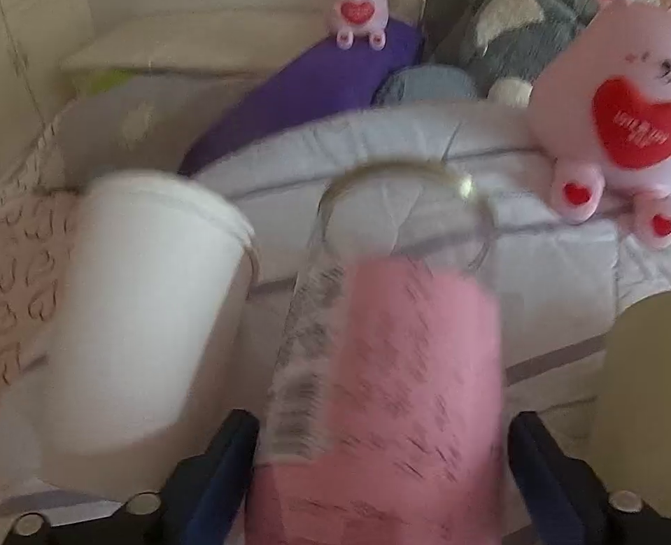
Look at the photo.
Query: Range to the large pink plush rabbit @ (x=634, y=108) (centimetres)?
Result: roughly 17.5 cm
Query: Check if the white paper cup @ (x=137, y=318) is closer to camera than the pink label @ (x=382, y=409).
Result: no
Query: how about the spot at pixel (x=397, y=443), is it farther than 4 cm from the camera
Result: yes
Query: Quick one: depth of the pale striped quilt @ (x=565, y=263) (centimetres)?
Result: roughly 18.9 cm
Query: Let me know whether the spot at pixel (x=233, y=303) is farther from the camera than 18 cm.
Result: no
